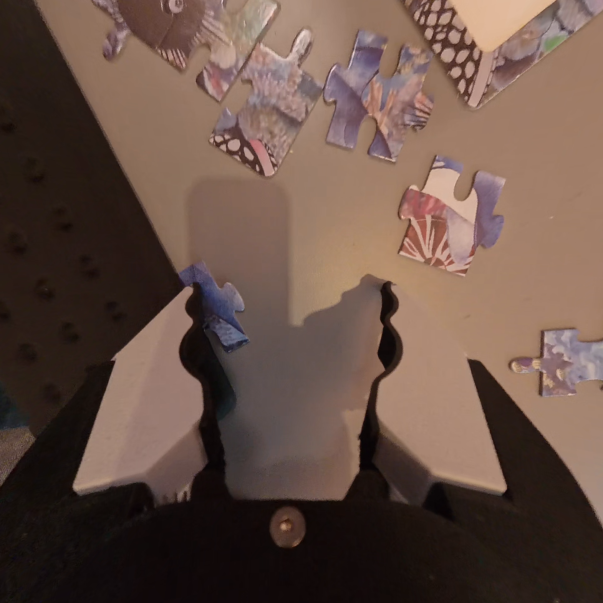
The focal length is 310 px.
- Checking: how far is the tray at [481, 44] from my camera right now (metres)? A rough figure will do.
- Around 0.14m.
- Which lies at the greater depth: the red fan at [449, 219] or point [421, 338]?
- The red fan at [449, 219].
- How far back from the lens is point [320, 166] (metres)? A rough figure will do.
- Around 0.15m.
